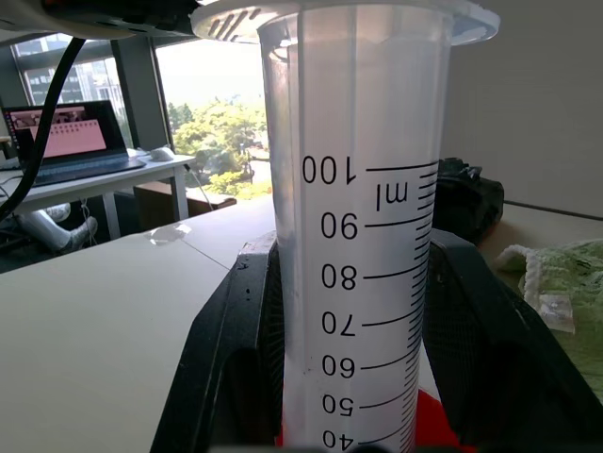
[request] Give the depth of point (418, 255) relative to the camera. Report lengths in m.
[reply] 0.073
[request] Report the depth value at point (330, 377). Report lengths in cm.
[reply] 7.9
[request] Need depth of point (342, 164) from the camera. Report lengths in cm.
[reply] 6.3
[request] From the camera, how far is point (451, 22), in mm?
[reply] 65
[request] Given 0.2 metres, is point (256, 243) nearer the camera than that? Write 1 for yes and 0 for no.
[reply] 1
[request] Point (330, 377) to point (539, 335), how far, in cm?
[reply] 4.0
